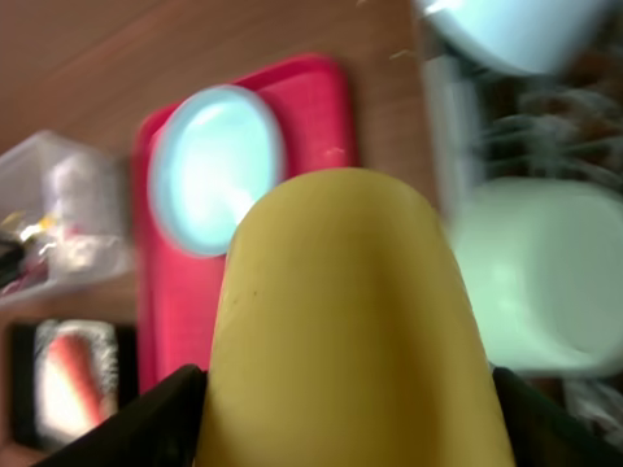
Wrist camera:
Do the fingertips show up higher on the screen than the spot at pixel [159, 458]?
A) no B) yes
B
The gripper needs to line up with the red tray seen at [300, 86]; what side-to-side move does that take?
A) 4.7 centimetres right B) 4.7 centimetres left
B
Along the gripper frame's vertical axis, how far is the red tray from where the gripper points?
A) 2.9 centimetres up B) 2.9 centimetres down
A
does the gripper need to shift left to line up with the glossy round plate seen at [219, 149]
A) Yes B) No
A
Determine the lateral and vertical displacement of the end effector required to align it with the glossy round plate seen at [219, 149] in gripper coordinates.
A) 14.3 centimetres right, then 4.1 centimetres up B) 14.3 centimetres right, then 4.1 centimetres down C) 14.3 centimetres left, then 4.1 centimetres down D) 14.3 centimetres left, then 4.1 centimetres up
C
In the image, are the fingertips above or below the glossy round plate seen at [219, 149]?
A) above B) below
B
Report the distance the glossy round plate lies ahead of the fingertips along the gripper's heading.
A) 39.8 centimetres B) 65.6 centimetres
A
